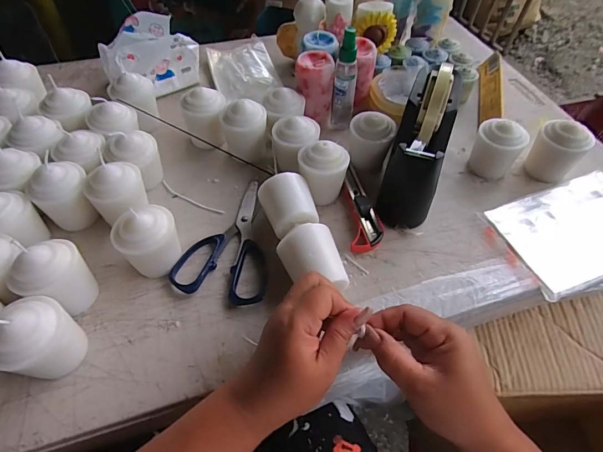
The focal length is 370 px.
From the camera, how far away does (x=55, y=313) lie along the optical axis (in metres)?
0.292

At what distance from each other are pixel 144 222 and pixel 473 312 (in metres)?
0.331

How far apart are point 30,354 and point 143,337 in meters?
0.090

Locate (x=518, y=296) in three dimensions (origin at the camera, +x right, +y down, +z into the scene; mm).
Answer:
(225, 73, 381)

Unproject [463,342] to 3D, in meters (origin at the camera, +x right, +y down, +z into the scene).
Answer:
(0.115, 0.082, 0.261)

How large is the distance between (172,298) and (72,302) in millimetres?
86

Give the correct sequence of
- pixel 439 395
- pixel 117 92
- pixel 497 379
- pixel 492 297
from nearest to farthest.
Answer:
1. pixel 439 395
2. pixel 492 297
3. pixel 497 379
4. pixel 117 92

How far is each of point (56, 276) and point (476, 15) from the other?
94.29 inches

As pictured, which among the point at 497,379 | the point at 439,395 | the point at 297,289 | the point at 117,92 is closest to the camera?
the point at 439,395

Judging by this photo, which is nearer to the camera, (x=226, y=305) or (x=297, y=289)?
(x=297, y=289)

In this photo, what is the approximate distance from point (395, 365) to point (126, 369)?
23.4 centimetres

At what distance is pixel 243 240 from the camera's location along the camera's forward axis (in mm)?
404

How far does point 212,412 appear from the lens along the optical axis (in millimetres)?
263

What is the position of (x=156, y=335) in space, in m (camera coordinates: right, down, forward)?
(-0.136, 0.103, 0.345)

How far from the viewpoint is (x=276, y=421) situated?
261 millimetres

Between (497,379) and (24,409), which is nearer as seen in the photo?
(24,409)

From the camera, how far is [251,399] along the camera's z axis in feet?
0.848

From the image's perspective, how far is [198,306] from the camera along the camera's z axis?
36.4 cm

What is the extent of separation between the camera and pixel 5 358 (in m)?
0.271

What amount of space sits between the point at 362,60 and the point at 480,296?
0.326 meters

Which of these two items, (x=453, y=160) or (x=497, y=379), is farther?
(x=453, y=160)

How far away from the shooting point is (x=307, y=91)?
48.4 cm

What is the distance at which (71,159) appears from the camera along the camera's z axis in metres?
0.414
